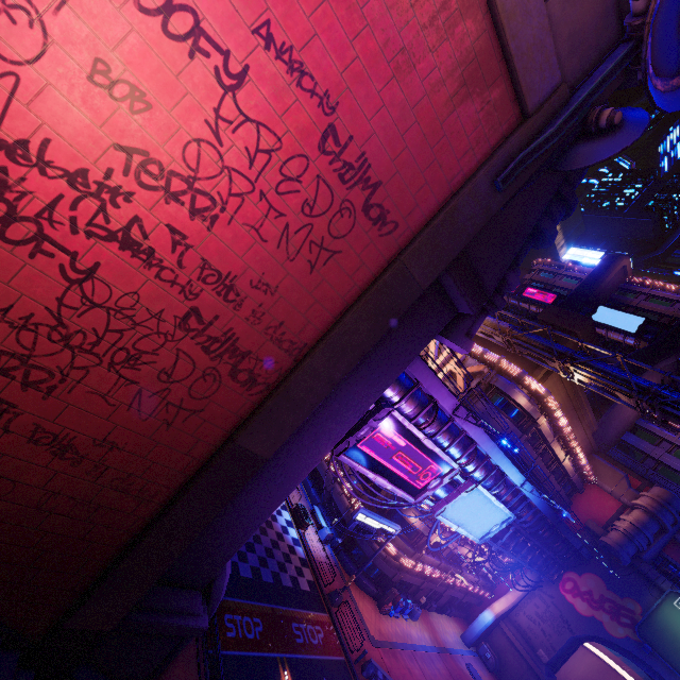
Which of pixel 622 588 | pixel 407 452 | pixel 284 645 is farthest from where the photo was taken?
pixel 622 588

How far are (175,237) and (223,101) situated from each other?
2.57 m

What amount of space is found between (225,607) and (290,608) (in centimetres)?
527

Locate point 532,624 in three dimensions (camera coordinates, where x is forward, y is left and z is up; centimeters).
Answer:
(3591, -2037, -3002)

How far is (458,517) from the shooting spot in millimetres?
20141

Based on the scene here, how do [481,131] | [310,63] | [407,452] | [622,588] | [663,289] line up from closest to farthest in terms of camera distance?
[310,63] < [481,131] < [407,452] < [622,588] < [663,289]

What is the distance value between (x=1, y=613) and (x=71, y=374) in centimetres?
644

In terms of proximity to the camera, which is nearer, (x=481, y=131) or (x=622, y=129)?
(x=481, y=131)

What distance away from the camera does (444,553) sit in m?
32.8

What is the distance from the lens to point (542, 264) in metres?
73.8

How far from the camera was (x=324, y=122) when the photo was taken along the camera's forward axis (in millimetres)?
6910

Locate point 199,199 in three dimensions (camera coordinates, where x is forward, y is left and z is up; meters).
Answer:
(6.48, 2.68, 2.68)

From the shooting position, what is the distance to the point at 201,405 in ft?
26.6

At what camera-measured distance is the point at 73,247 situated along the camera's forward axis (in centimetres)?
595

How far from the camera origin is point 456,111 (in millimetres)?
8039

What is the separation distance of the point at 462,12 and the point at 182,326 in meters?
8.98

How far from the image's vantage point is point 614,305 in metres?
60.1

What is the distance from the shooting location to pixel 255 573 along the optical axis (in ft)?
70.4

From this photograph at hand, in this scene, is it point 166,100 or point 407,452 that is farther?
point 407,452

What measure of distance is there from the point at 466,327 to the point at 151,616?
46.8ft

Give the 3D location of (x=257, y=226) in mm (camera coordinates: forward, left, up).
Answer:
(7121, 1725, 2370)

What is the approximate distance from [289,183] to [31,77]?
4.09m
